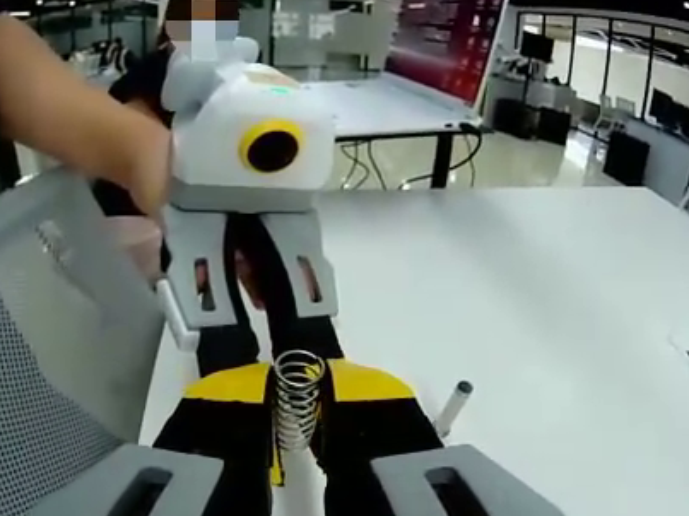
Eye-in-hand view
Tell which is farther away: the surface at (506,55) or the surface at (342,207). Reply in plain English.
That's the surface at (506,55).
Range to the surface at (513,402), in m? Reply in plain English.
I'd estimate 0.276m.
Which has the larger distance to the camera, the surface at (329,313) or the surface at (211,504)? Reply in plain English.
The surface at (329,313), I'd say.
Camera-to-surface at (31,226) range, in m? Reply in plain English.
It's roughly 0.187m from the lens.
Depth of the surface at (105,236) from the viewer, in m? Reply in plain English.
Looks like 0.268m.
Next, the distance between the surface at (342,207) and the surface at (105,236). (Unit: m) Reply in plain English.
0.364m or so.
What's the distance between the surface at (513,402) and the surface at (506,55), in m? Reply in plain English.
roughly 5.495m
